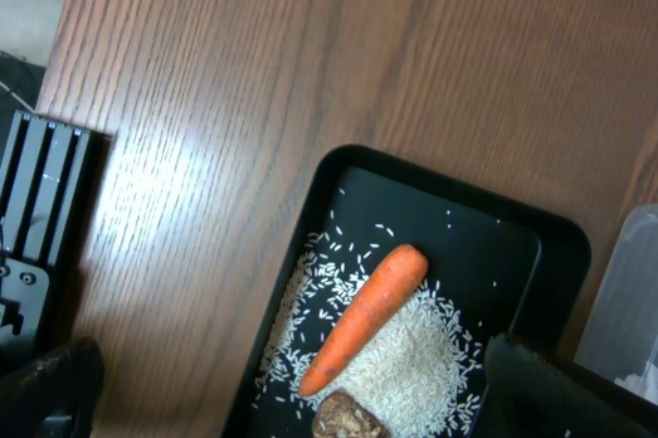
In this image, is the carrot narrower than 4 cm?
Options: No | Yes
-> Yes
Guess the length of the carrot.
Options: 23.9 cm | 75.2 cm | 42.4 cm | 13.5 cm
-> 13.5 cm
